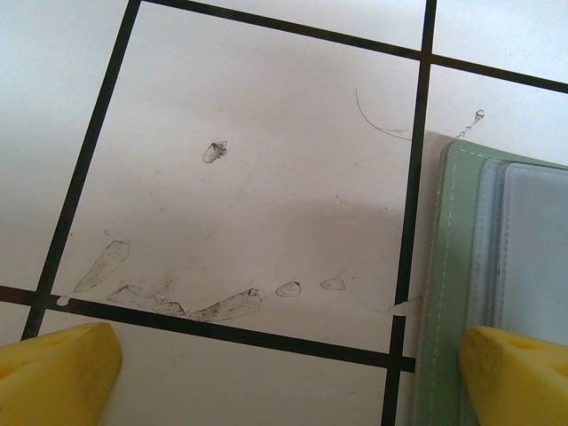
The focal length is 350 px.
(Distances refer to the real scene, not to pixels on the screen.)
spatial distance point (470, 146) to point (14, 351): 5 inches
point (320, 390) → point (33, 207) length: 4 inches
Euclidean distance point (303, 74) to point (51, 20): 3 inches
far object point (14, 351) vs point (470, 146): Point (470, 146)
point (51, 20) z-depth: 4 inches
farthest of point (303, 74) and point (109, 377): Point (303, 74)
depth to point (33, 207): 4 inches
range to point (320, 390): 4 inches
